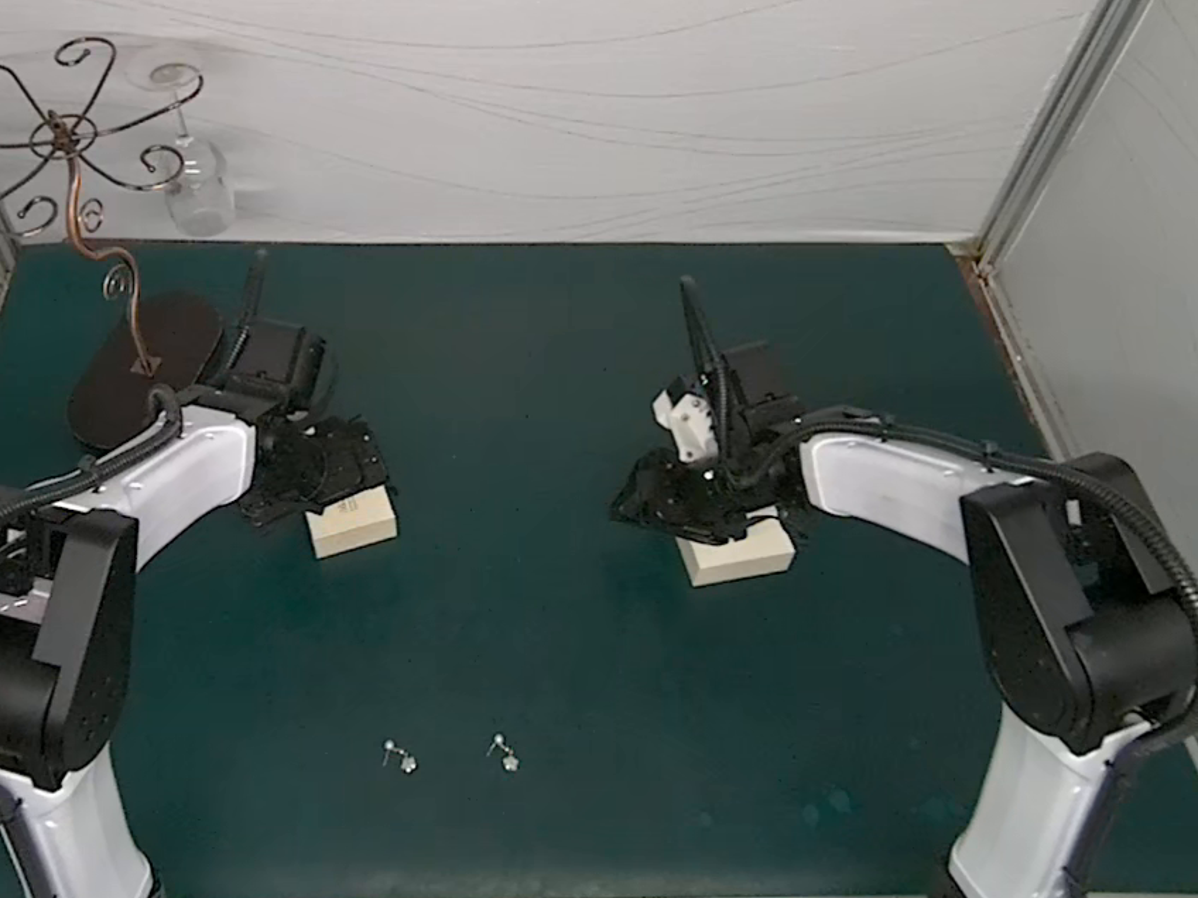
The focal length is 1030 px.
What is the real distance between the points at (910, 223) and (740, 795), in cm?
74.4
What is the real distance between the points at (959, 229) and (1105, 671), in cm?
91.5
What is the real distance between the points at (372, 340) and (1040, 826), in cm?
48.9
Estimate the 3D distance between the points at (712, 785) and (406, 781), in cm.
25.1
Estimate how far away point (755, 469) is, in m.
0.76
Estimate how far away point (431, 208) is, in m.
1.22
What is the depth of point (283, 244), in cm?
126.9
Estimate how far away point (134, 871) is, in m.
0.65
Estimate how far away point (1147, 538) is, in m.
0.54
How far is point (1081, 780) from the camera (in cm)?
55.4
